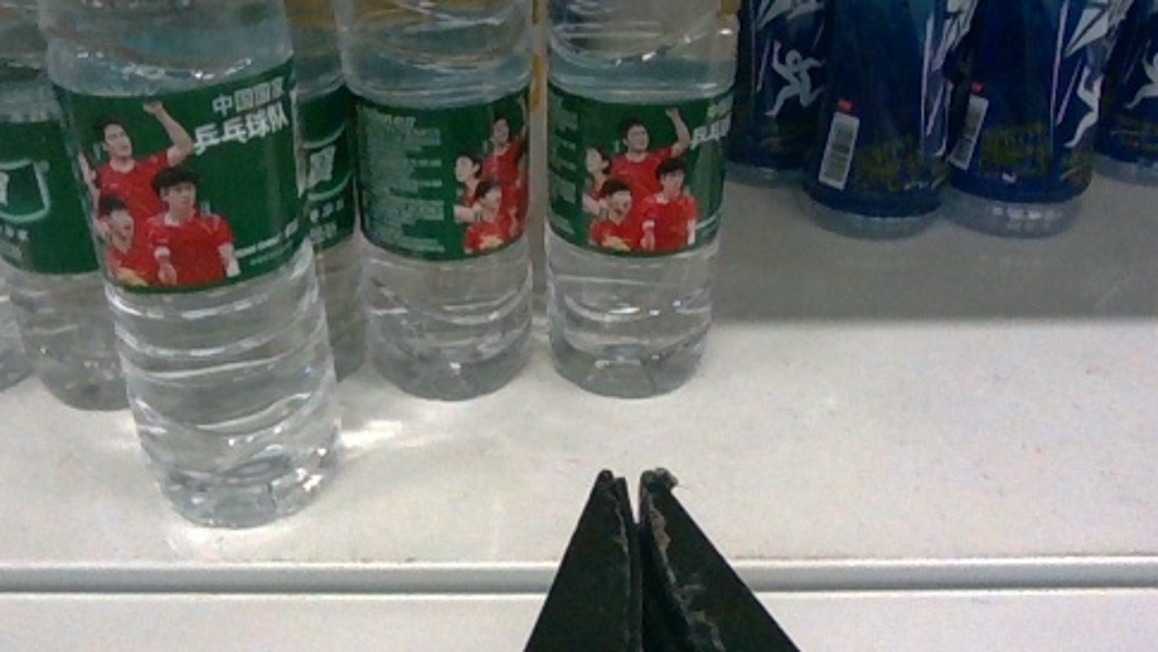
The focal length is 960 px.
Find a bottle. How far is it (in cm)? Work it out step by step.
Pixel: (163, 17)
Opposite edges: (65, 121), (292, 89)
Apparent size = √((292 − 65)² + (121 − 89)²) = 229 px
Actual size ≈ 5.5 cm
Depth = focal length × actual size / apparent size = 960 × 5.5 / 229 = 23.1 cm
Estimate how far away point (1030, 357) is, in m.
0.385
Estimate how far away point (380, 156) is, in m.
0.310
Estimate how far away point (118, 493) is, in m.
0.316
